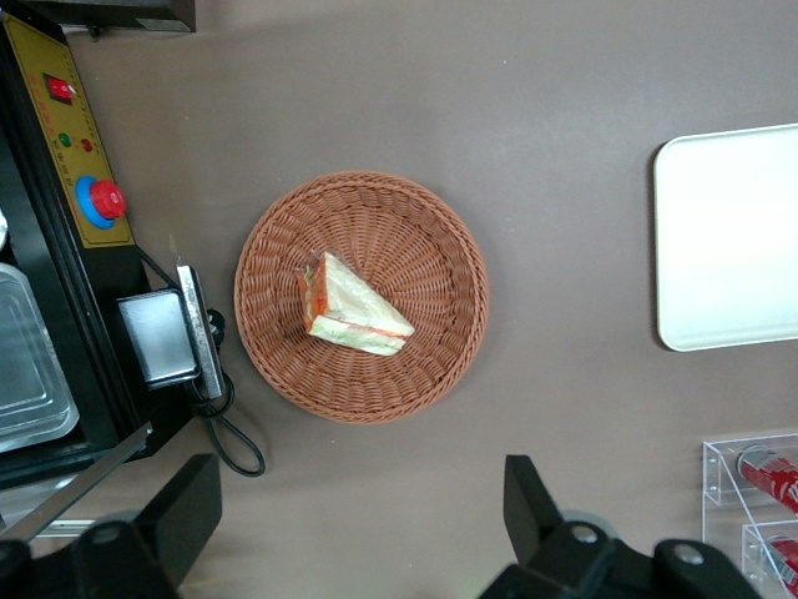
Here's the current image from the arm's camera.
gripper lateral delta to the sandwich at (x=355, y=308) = left: 3.5 cm
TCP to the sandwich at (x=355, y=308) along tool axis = 34.8 cm
